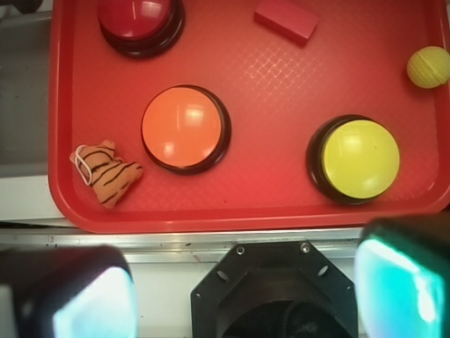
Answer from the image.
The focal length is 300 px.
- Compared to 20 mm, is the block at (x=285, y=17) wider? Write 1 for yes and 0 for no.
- 1
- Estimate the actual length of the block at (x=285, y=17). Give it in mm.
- About 61 mm
